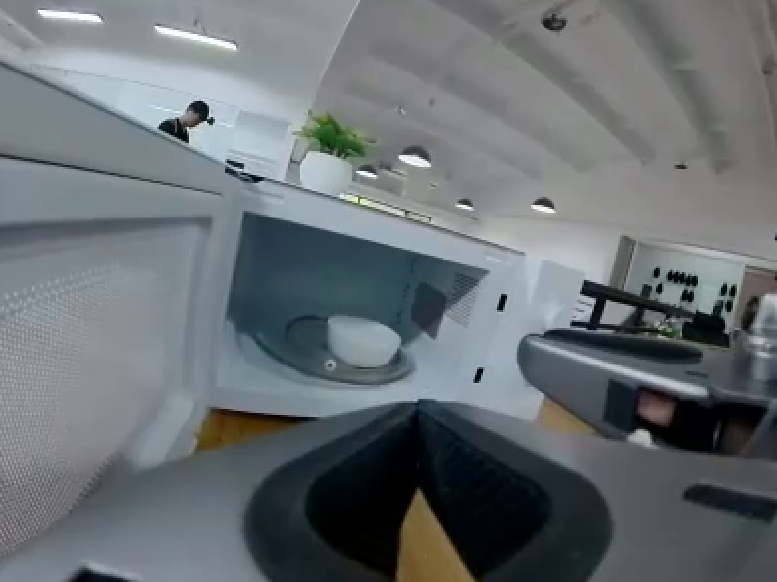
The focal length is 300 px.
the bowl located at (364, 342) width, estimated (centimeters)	5.9
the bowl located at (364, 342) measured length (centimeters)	9.4
